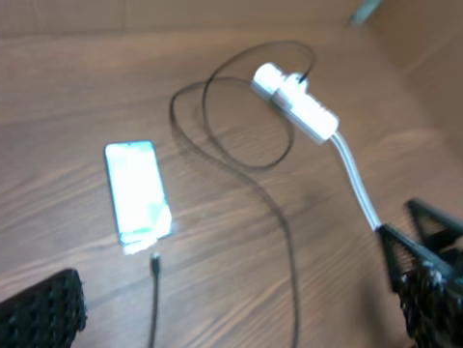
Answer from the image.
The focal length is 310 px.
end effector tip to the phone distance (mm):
396
